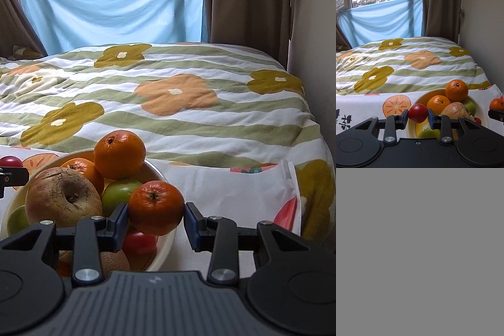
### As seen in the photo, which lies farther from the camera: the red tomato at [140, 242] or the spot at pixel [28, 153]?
the spot at pixel [28, 153]

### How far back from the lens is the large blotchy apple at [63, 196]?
17.3 cm

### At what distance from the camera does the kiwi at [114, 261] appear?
17.9 cm

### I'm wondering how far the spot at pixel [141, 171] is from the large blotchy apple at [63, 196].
9.9 cm

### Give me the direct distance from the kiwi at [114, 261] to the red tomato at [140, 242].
3.3 cm

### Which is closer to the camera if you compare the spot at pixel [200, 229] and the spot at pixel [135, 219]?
the spot at pixel [200, 229]

